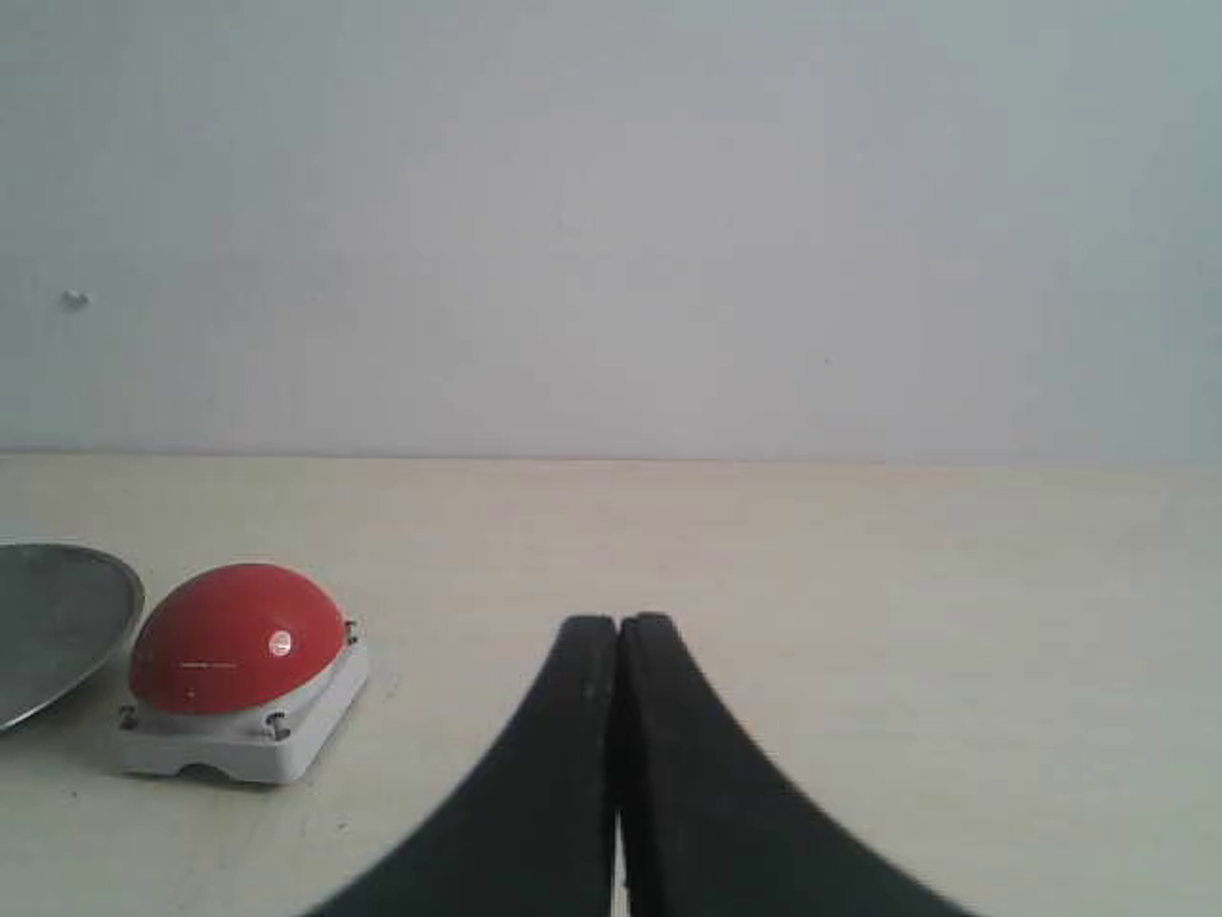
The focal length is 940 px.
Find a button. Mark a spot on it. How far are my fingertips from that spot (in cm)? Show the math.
Where the fingertips would meet: at (620, 686), depth ≈ 12.0 cm
Button: at (239, 661), depth ≈ 40.2 cm
Ahead = object depth − fingertip depth = 40.2 − 12.0 = 28.2 cm
Right of the fingertips ≈ -15.8 cm
Down from the fingertips ≈ 6.8 cm
Straight-line distance = √(ahead² + right² + down²) = √(28.2² + (-15.8)² + 6.8²) = 33.0 cm
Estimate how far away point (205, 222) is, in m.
0.667
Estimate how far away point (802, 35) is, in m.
0.596
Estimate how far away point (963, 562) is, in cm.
57.5
